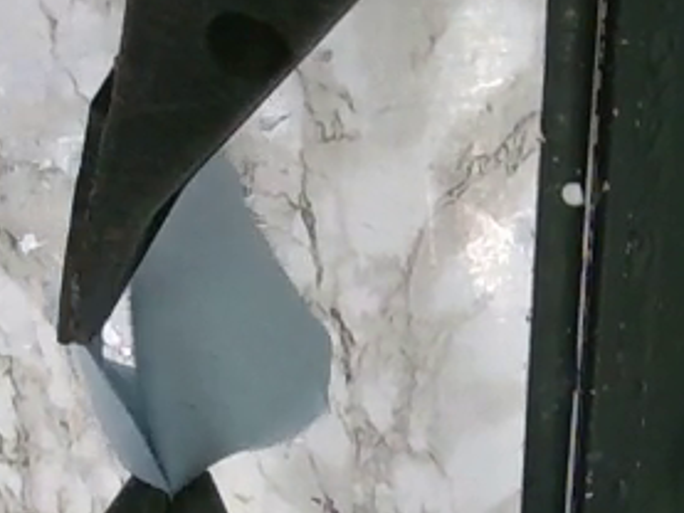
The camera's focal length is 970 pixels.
Tell me the distance between the camera and the surface at (x=349, y=250).
Answer:
Approximately 13.6 inches.
Tell me the distance from the viewpoint to the surface at (x=354, y=62).
Answer:
Approximately 12.8 inches.
What's the as-the-crow-flies distance from the surface at (x=349, y=250) to the surface at (x=435, y=351)?
Answer:
Approximately 2.0 inches.
how far apart the surface at (x=119, y=509) and the surface at (x=591, y=410)
Answer:
Approximately 11.4 inches.
The surface at (x=349, y=314) — depth?
Answer:
Approximately 13.9 inches.
Find the distance between the surface at (x=591, y=410) and the camera.
Answer:
Approximately 14.9 inches.
